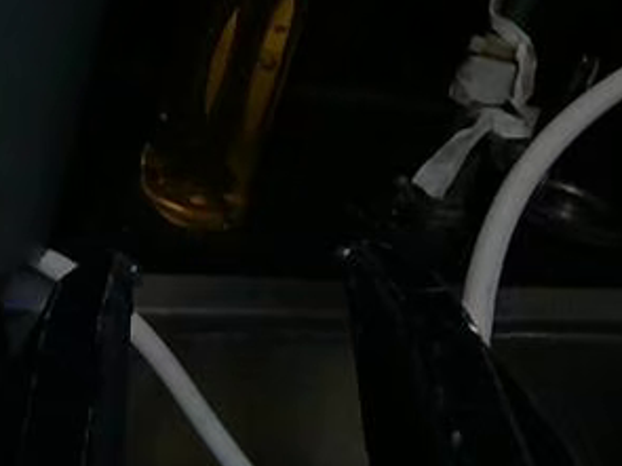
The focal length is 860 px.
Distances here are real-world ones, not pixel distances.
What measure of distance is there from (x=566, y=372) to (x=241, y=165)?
22.9 centimetres

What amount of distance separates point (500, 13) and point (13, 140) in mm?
275

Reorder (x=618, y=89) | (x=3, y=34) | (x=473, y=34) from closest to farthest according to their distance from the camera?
1. (x=3, y=34)
2. (x=618, y=89)
3. (x=473, y=34)

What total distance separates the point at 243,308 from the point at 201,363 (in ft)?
0.107

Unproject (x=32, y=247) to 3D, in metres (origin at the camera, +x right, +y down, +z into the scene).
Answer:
(-0.112, 0.006, 0.334)

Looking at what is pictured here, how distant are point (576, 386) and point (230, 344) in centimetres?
22.4

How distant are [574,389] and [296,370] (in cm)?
18.3

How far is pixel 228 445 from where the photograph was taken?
14.65 inches

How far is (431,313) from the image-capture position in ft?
0.299

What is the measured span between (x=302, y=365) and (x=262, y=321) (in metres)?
0.034

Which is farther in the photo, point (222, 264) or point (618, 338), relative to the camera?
point (618, 338)

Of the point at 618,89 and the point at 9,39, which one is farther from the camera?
the point at 618,89

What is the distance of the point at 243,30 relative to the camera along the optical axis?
0.371m

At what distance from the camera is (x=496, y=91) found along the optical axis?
0.459 meters

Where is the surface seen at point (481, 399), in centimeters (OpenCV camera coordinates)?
(1.5, 1.5, 8.1)

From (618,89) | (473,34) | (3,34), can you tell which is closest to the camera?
(3,34)

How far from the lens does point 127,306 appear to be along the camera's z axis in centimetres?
10.1

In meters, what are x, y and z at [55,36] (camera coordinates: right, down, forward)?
(-0.087, -0.067, 0.281)

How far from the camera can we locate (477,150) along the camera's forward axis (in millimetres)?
461

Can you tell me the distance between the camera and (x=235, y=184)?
41.8 centimetres

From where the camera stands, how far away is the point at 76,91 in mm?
309

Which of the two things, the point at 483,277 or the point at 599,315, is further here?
the point at 599,315

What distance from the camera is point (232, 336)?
0.403 m
